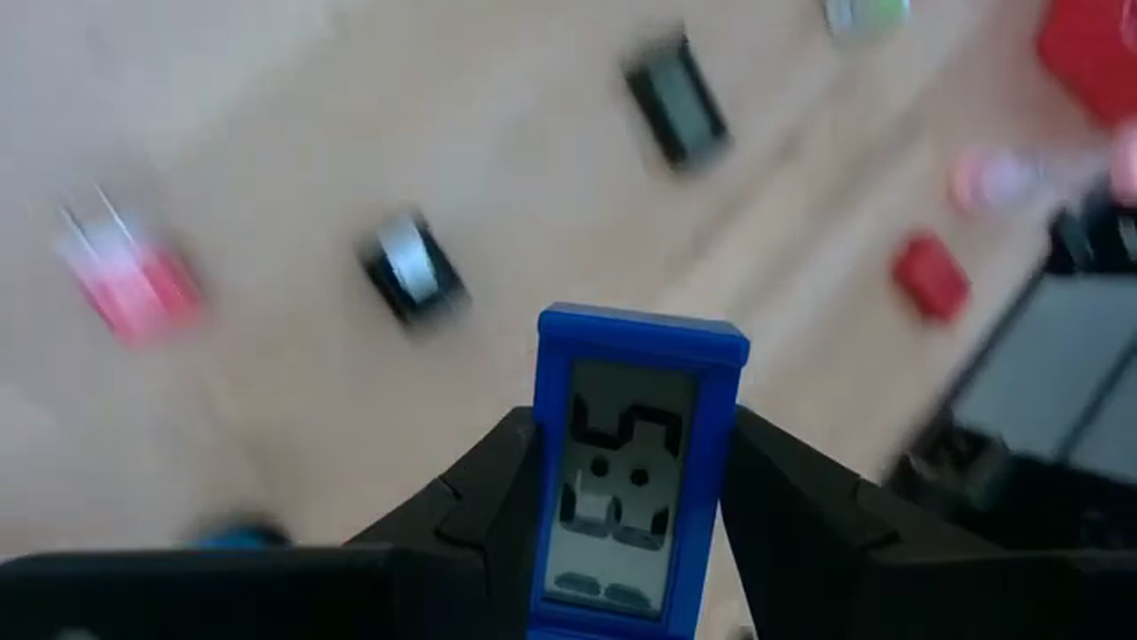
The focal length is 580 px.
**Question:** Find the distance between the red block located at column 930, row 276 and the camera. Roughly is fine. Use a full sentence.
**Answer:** The distance between the lens and the red block located at column 930, row 276 is 38 cm.

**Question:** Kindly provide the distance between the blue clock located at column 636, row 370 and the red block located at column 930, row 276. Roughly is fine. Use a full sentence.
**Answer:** The distance from the blue clock located at column 636, row 370 to the red block located at column 930, row 276 is 36 cm.

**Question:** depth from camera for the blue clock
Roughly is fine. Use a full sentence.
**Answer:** From the lens, the blue clock is about 9 cm away.

